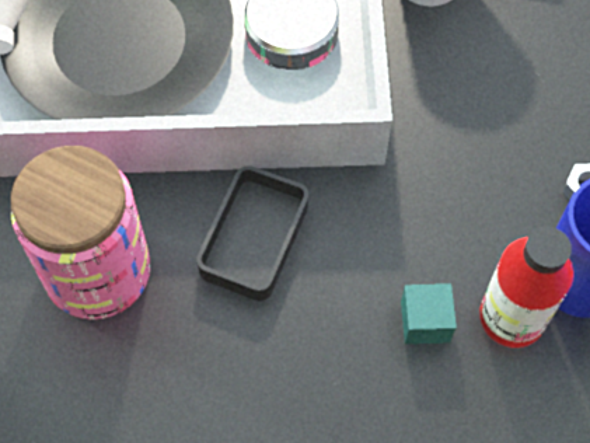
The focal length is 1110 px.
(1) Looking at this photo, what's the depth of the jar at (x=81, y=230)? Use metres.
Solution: around 0.770 metres
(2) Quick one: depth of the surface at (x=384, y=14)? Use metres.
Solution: around 1.016 metres
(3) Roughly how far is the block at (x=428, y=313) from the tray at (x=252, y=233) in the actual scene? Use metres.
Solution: around 0.160 metres
